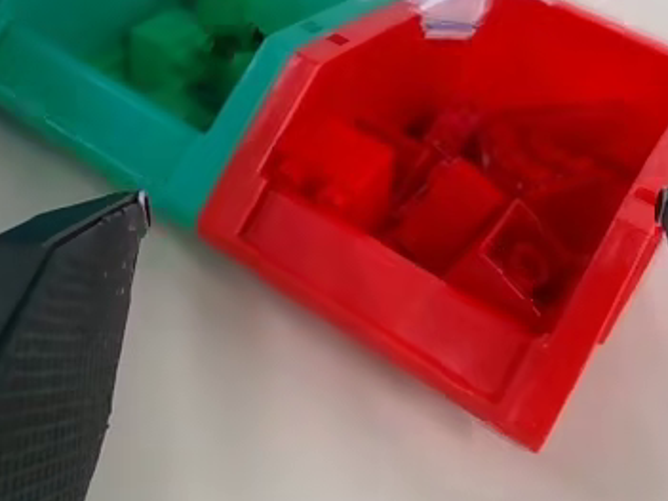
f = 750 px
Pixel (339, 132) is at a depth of 9.8 inches.
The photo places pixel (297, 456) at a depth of 8.6 inches.
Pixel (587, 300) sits 8.1 inches from the camera.
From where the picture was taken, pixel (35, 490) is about 2.8 inches away.
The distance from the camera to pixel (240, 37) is 12.7 inches.
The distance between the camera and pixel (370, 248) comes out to 9.2 inches.
